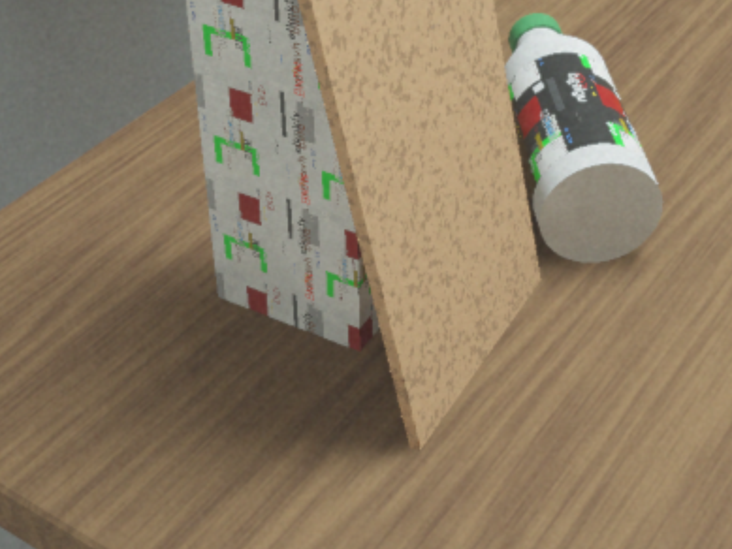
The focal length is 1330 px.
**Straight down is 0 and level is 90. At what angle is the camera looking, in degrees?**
50

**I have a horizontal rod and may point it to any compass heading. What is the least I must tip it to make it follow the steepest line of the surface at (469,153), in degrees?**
77

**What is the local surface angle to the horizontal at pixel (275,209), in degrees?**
90

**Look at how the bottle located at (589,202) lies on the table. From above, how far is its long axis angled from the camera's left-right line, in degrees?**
85

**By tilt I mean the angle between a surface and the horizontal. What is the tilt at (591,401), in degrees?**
0

